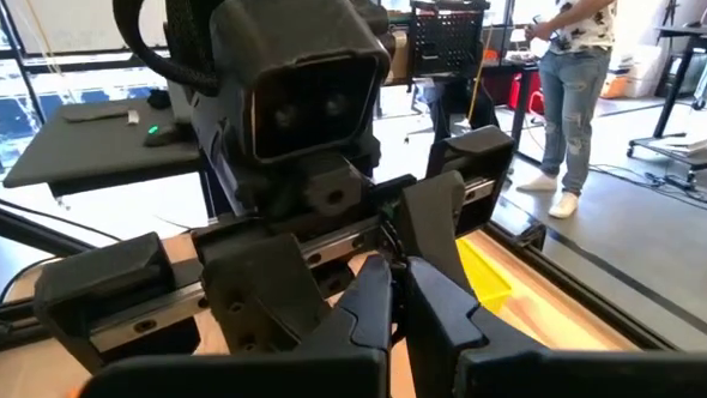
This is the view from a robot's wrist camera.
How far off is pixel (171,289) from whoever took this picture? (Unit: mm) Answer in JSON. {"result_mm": 133}
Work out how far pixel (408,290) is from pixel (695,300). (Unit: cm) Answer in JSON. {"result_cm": 228}
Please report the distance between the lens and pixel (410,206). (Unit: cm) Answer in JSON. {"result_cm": 14}
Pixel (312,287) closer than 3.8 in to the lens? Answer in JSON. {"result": false}
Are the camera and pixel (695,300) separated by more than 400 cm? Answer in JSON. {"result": false}
